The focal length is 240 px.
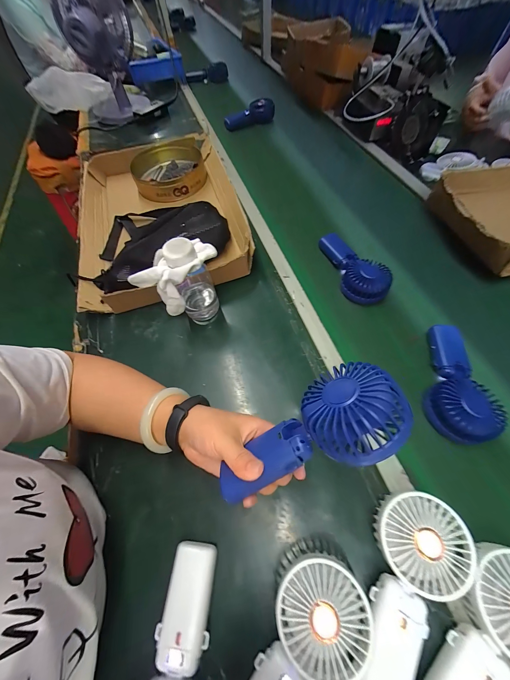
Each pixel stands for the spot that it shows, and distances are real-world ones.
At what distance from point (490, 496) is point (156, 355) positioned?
0.599 m

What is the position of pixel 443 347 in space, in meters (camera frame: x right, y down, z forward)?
(0.301, 0.012, 0.381)

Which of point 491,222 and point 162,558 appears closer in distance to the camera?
point 162,558

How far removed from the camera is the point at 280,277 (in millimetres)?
480

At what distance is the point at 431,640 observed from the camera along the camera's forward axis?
9.42 inches

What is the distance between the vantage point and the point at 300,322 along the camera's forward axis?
42.6cm

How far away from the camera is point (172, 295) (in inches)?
13.80

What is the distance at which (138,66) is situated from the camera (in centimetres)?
83.2

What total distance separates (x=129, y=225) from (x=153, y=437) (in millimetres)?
504

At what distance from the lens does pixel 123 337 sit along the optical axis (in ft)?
1.415

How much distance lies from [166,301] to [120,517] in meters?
0.298

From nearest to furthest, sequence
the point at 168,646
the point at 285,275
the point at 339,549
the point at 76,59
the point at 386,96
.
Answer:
the point at 168,646, the point at 339,549, the point at 285,275, the point at 386,96, the point at 76,59

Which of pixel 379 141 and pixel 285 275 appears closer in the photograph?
pixel 285 275

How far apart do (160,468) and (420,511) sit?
0.323 meters

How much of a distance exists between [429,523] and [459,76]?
1252mm

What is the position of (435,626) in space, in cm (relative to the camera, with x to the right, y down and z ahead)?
(18.5, 29.3, 24.4)

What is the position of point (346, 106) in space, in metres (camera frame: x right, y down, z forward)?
(0.285, -0.730, 0.746)

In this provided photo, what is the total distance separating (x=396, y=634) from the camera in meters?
0.225

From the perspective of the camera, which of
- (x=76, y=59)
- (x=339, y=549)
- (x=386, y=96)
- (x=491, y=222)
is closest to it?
(x=339, y=549)

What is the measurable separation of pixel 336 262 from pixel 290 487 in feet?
1.342

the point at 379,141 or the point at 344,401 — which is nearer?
the point at 344,401

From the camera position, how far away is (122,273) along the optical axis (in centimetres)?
44.3

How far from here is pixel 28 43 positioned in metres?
0.804
